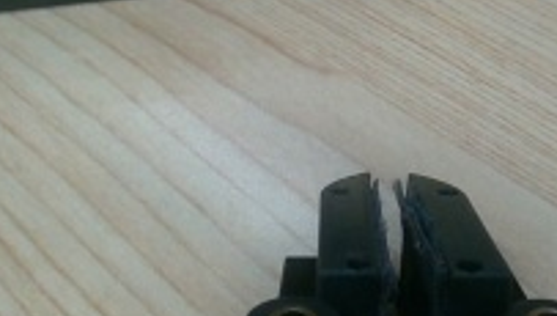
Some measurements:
[request] Can you tell how far the point at (50, 122) is from the camera? Answer in a sentence.
[reply] It's 5.2 inches away.
[request] What's the z-distance of the point at (152, 1) from the camera? Answer in a sentence.
[reply] I'd estimate 6.0 inches.
[request] how far away is the point at (432, 196) from the camera in this shot
Answer in a sentence.
[reply] That's 3.6 inches.
[request] Quick one: the point at (371, 240) or the point at (226, 42), which is farther out from the camera? Tell me briefly.
[reply] The point at (226, 42).
[request] So how far is the point at (50, 122) from the point at (226, 42)? Tell me briefly.
[reply] Approximately 1.7 inches.
[request] Length of the straight line joining the point at (94, 70) and the point at (336, 97)? Tell me briefly.
[reply] Around 2.2 inches, point to point.
